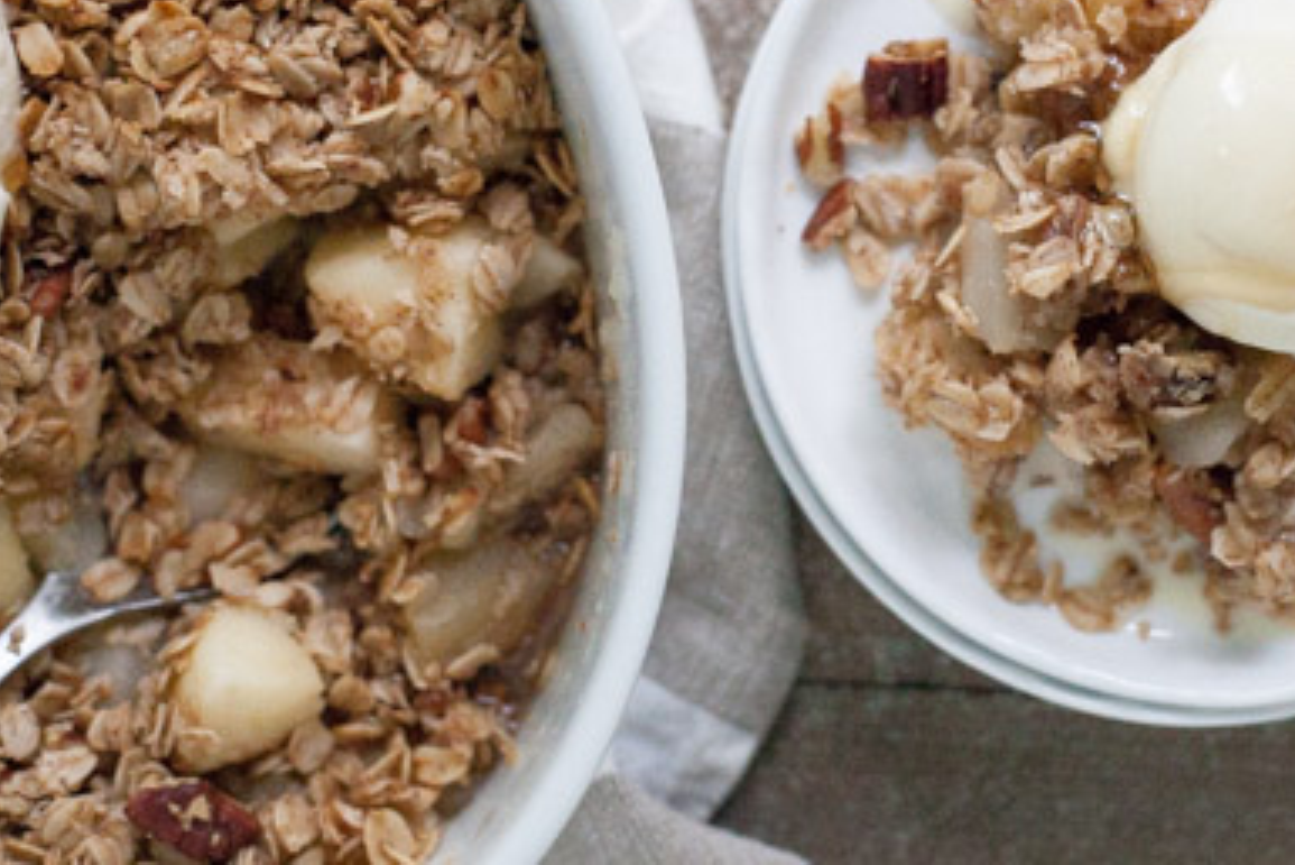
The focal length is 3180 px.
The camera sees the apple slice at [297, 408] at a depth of forty-nine centimetres.
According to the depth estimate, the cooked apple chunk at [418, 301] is forty-eight centimetres from the camera.
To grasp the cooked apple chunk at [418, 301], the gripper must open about three centimetres.
